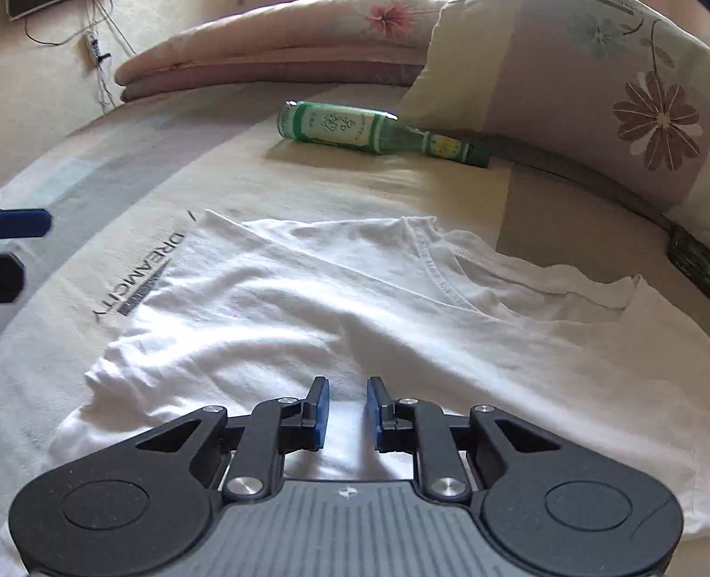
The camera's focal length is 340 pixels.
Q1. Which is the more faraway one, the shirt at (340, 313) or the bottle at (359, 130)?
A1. The bottle

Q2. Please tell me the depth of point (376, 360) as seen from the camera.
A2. 173 millimeters

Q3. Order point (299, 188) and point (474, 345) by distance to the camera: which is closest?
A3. Point (474, 345)

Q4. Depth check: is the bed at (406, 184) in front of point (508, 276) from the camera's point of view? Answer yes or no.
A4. No

